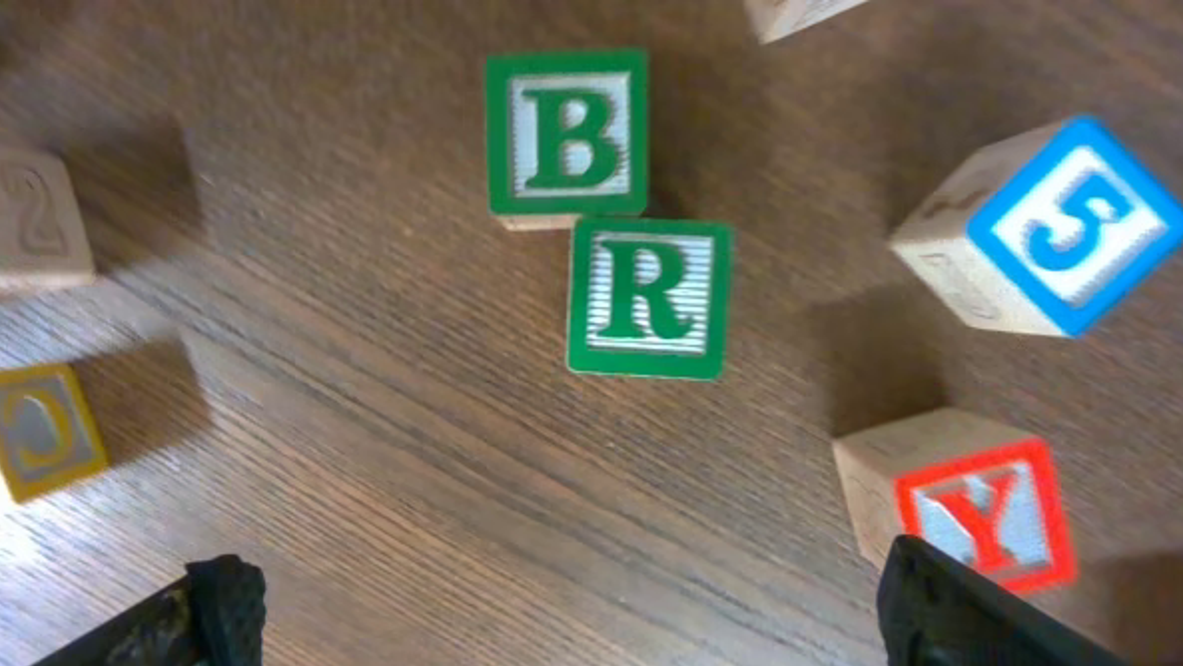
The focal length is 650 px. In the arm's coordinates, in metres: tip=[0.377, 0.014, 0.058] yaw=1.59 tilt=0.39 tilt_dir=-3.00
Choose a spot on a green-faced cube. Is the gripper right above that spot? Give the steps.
Green-faced cube: at (565, 98)
Spot straight below the gripper: (559, 477)
Error right in the picture ~ 0.002 m
Error up in the picture ~ 0.081 m
Picture right, in the arm's axes = (cos(yaw), sin(yaw)) = (cos(1.59), sin(1.59)) = (-0.019, 1.000)
Picture up, in the arm's axes = (-sin(yaw), cos(yaw)) = (-1.000, -0.019)
Move = error right * picture right + error up * picture up = 0.002 * (-0.019, 1.000) + 0.081 * (-1.000, -0.019) = (-0.081, 0.000) m
Goal = tip + move = (0.377, 0.014) + (-0.081, 0.000) = (0.296, 0.014) m
Distance to move = sqrt((-0.081)**2 + 0.000**2) = 0.081 m
Lined up (within 0.02 m)? 0.081 >= 0.02, so no
